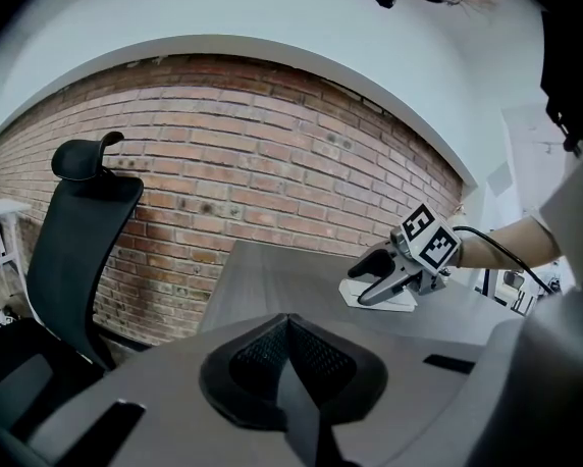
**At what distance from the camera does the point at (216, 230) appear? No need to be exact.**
50 centimeters

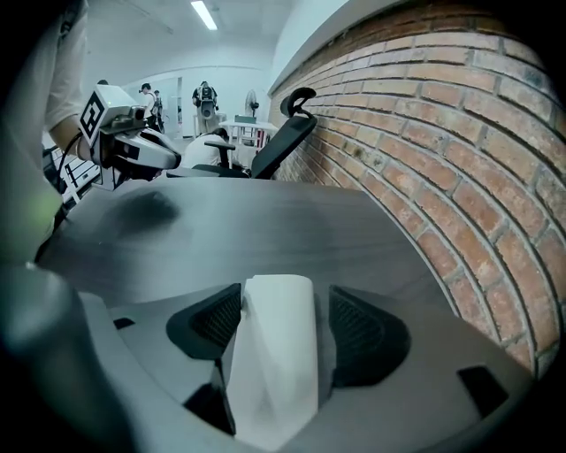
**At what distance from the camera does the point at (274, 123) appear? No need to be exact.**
210 centimeters

